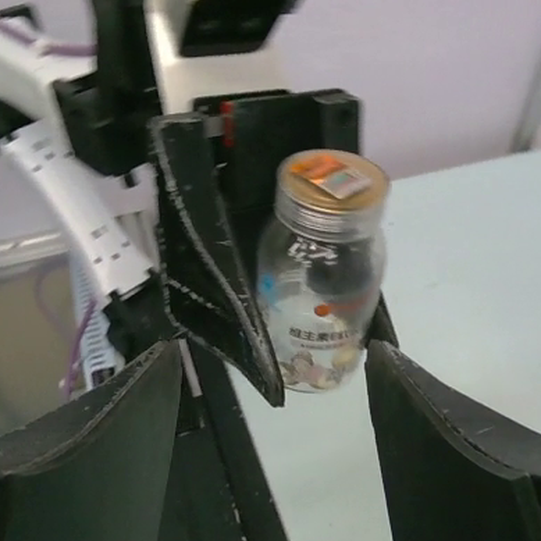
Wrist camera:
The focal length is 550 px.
Operator: what sideways move puts the gripper in line with the jar at (320, 252)?
Robot: right by 1.7 centimetres
Operator: How far must I translate sideways so my jaws align with the lid at (333, 192)?
Robot: right by 2.1 centimetres
Operator: From the fingertips, how far forward (along the gripper axis) is the jar at (320, 252)?
Robot: around 5.1 centimetres
